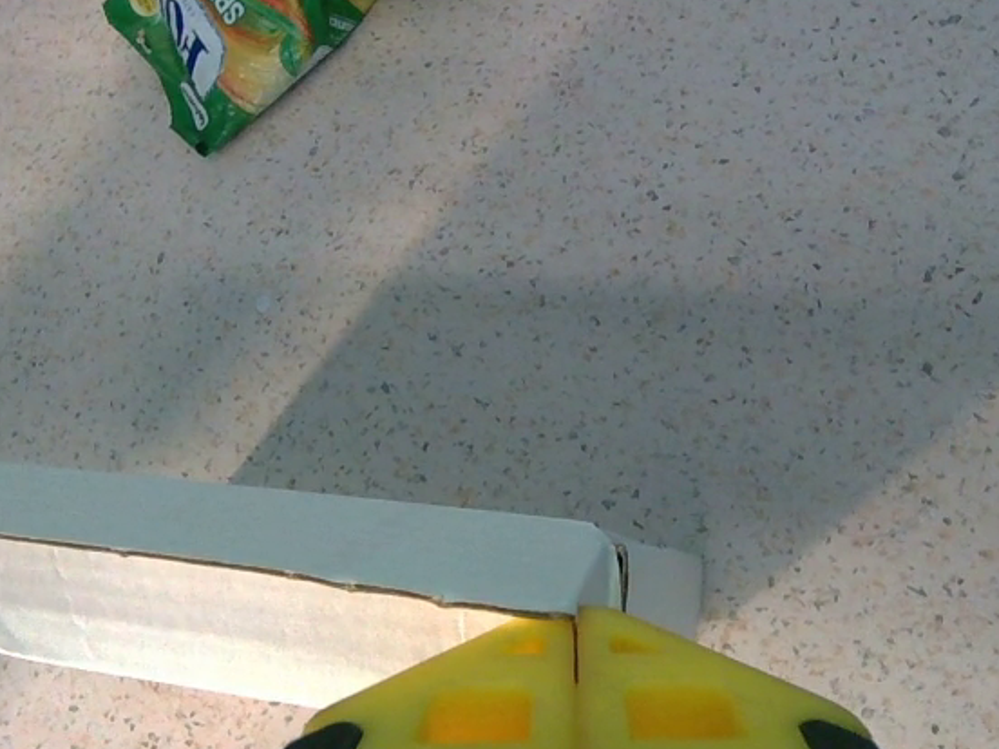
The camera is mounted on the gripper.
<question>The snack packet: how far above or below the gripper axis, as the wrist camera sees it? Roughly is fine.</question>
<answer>Should be 8 cm up.</answer>
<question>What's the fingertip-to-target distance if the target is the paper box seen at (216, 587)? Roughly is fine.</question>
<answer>It measures 6 cm.</answer>
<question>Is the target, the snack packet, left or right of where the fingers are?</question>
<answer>left</answer>
